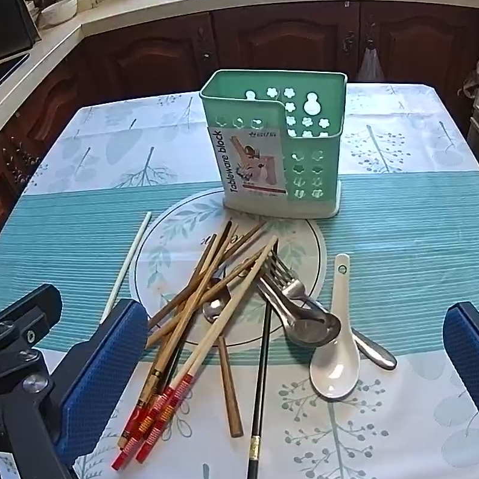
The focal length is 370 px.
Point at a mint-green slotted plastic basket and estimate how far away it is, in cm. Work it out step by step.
Location: (300, 107)
Edge pixels: (268, 215), (274, 70)
Apparent span = √((274 - 268)² + (215 - 70)²) = 145 px
Real span ≈ 15.3 cm
Depth = focal length · real span / apparent span = 370 · 15.3 / 145 = 39.0 cm
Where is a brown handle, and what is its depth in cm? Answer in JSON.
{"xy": [233, 409], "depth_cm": 26.0}
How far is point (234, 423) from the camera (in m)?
0.252
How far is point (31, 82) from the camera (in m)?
0.575
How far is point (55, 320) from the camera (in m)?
0.141
